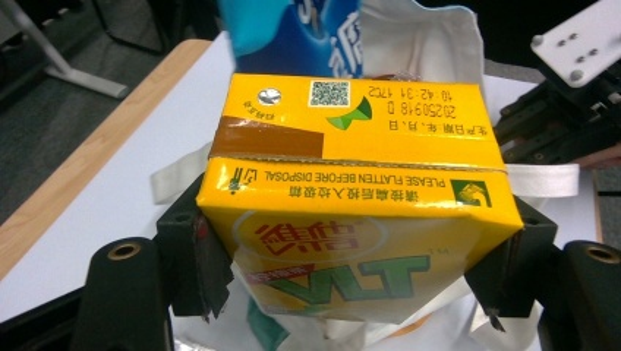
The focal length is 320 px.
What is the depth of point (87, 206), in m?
0.34
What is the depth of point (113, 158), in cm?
37.6
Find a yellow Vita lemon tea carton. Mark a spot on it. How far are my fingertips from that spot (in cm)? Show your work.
Where the fingertips would meet: pixel (338, 181), depth: about 11.2 cm
Yellow Vita lemon tea carton: pixel (355, 201), depth: about 6.6 cm
Ahead = object depth - fingertip depth = 6.6 - 11.2 = -4.6 cm
Right of the fingertips: about -0.1 cm
Down from the fingertips: about 0.3 cm
Straight-line distance = sqrt(ahead^2 + right^2 + down^2) = sqrt((-4.6)^2 + (-0.1)^2 + 0.3^2) = 4.6 cm
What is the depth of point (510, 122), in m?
0.28
